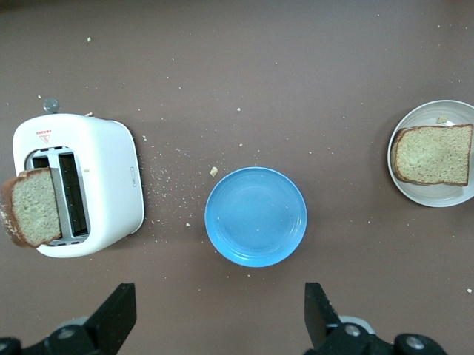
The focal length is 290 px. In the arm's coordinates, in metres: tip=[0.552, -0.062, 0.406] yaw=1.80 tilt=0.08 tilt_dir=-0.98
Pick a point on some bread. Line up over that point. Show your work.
Bread: pixel (28, 208)
Spot straight below the gripper: (249, 188)
Error right in the image ≈ -0.290 m
Error up in the image ≈ 0.003 m
Image right, in the arm's axes = (cos(yaw), sin(yaw)) = (cos(1.80), sin(1.80)) = (-0.227, 0.974)
Image up, in the arm's axes = (-sin(yaw), cos(yaw)) = (-0.974, -0.227)
Move = error right × image right + error up × image up = -0.290 × (-0.227, 0.974) + 0.003 × (-0.974, -0.227) = (0.063, -0.283) m
New position = tip + move = (0.552, -0.062) + (0.063, -0.283) = (0.615, -0.345) m
Distance to move = √(0.063² + (-0.283)²) = 0.290 m
Lined up before moving (within 0.02 m)? 0.290 ≥ 0.02, so no
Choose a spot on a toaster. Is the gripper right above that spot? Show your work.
Toaster: pixel (87, 151)
Spot straight below the gripper: (249, 188)
Error right in the image ≈ -0.231 m
Error up in the image ≈ 0.078 m
Image right, in the arm's axes = (cos(yaw), sin(yaw)) = (cos(1.80), sin(1.80)) = (-0.227, 0.974)
Image up, in the arm's axes = (-sin(yaw), cos(yaw)) = (-0.974, -0.227)
Move = error right × image right + error up × image up = -0.231 × (-0.227, 0.974) + 0.078 × (-0.974, -0.227) = (-0.024, -0.243) m
New position = tip + move = (0.552, -0.062) + (-0.024, -0.243) = (0.528, -0.305) m
Distance to move = √((-0.024)² + (-0.243)²) = 0.244 m
Lined up (within 0.02 m)? 0.244 ≥ 0.02, so no
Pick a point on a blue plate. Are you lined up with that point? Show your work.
Blue plate: pixel (255, 218)
Spot straight below the gripper: (249, 188)
Error right in the image ≈ 0.012 m
Error up in the image ≈ -0.061 m
Image right, in the arm's axes = (cos(yaw), sin(yaw)) = (cos(1.80), sin(1.80)) = (-0.227, 0.974)
Image up, in the arm's axes = (-sin(yaw), cos(yaw)) = (-0.974, -0.227)
Move = error right × image right + error up × image up = 0.012 × (-0.227, 0.974) + (-0.061) × (-0.974, -0.227) = (0.057, 0.026) m
New position = tip + move = (0.552, -0.062) + (0.057, 0.026) = (0.609, -0.036) m
Distance to move = √(0.057² + 0.026²) = 0.063 m
Lined up (within 0.02 m)? 0.063 ≥ 0.02, so no
